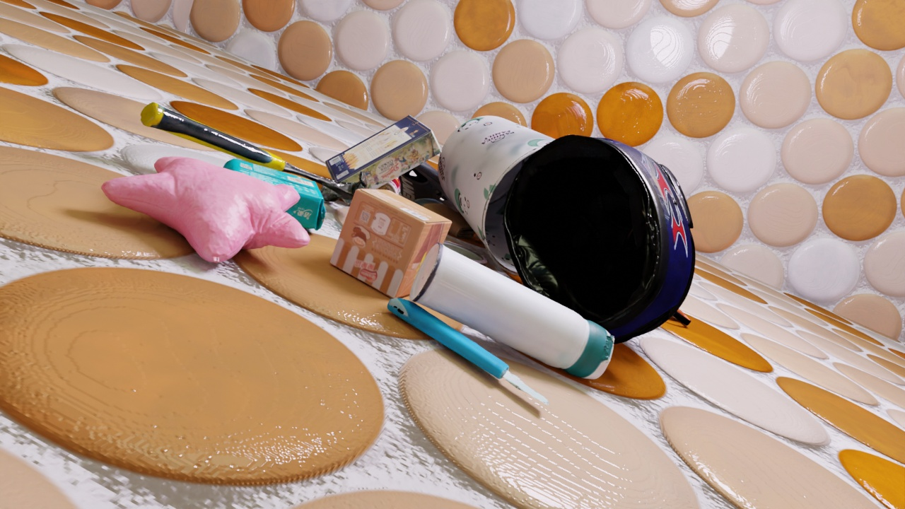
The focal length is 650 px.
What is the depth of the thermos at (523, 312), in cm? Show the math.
Edge pixels: (419, 266), (611, 358)
Real size across the view ≈ 22.6 cm
Size in pixels = √((611 - 419)² + (358 - 266)²) = 213 px
Distance from the camera = focal length × real size / size in pixels = 650 × 22.6 / 213 = 69.0 cm
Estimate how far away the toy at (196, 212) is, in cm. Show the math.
Edge pixels: (104, 182), (309, 241)
Real size across the view ≈ 21.2 cm
Size in pixels = √((309 - 104)² + (241 - 182)²) = 213 px
Distance from the camera = focal length × real size / size in pixels = 650 × 21.2 / 213 = 64.7 cm
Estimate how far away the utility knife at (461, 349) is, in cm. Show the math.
Edge pixels: (390, 299), (548, 401)
Real size across the view ≈ 18.1 cm
Size in pixels = √((548 - 390)² + (401 - 299)²) = 188 px
Distance from the camera = focal length × real size / size in pixels = 650 × 18.1 / 188 = 62.6 cm
